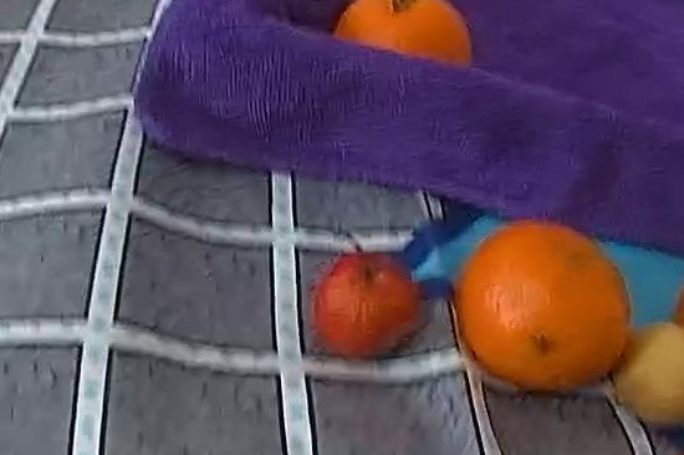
Q: Someone sees this photo reflected in a mirror. Which half, left or right, should they look at to find the orange located at (541,303)?
A: left
Q: If you push the purple towel located at (652,90) toward the centre of the photo, on which side of it are you, right or left?
A: right
